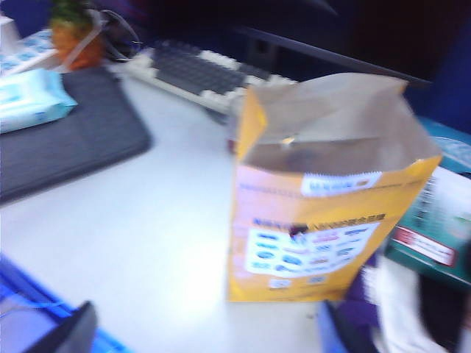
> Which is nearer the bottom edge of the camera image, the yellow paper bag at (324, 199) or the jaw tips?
the jaw tips
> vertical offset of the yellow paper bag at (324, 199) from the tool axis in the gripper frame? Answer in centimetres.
6.3 centimeters down
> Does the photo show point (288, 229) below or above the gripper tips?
above
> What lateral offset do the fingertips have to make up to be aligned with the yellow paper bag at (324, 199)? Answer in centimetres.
6.8 centimeters to the right
